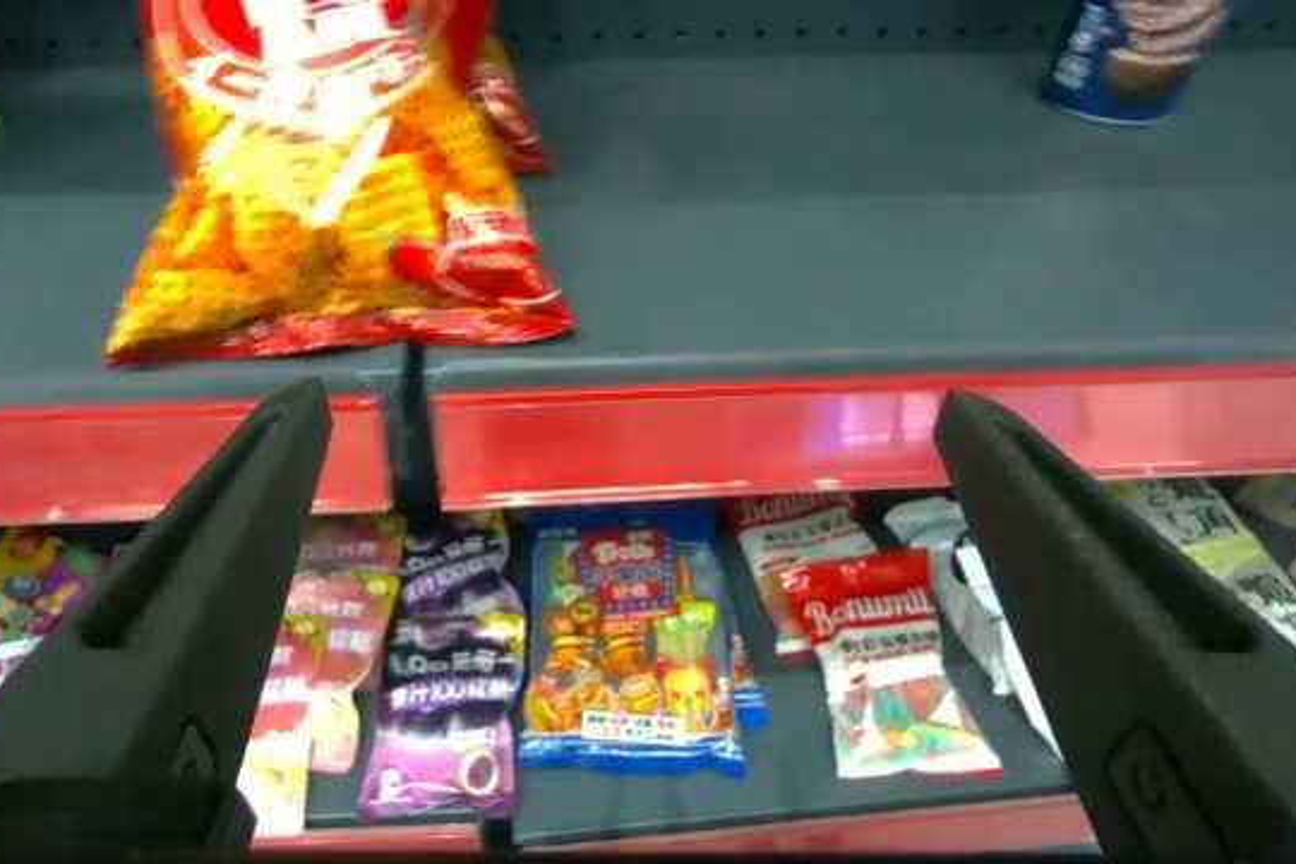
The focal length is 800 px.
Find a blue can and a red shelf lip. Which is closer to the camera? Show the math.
Blue can: at (1134, 39), depth: about 38.2 cm
Red shelf lip: at (577, 445), depth: about 26.1 cm
Compare the depths: 26.1 < 38.2
Closer: red shelf lip
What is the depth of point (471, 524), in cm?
68.9
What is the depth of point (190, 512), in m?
0.09
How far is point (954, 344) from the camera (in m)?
0.27
